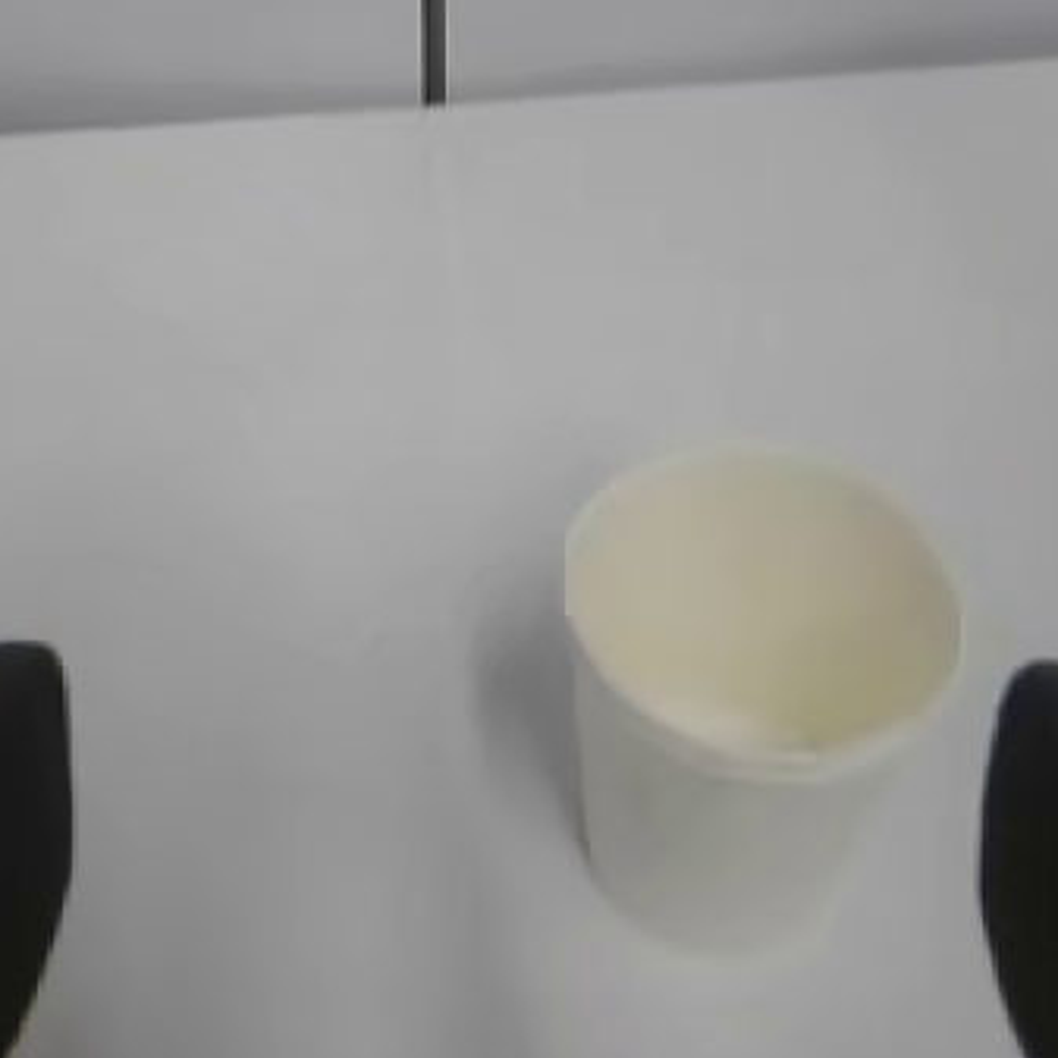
**Please, the length of the paper cup (cm)? Number only.**
9.2

**I'd like to know the width of the paper cup. (in cm) Number only.**
6.5

**How far does the camera sit from the paper cup (cm)? Number only.**
32.2

